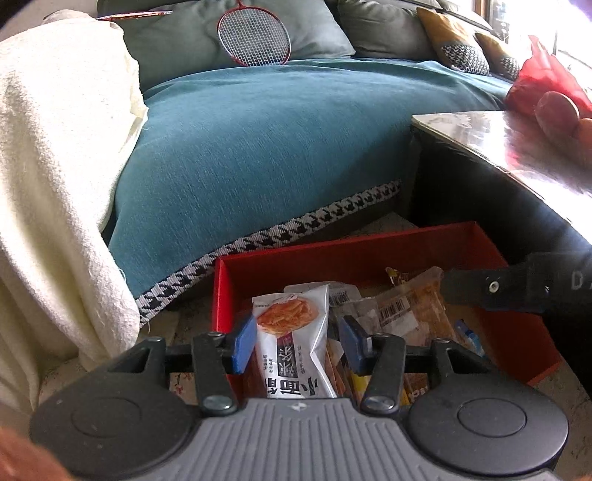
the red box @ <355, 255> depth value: 10.6 inches
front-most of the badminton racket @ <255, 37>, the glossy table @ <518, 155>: the glossy table
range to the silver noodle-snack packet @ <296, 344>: 7.8 inches
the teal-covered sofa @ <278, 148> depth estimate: 9.6 inches
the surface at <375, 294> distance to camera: 11.4 inches
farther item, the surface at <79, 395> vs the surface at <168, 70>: the surface at <168, 70>
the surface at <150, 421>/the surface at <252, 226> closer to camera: the surface at <150, 421>
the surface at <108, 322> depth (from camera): 6.9 inches
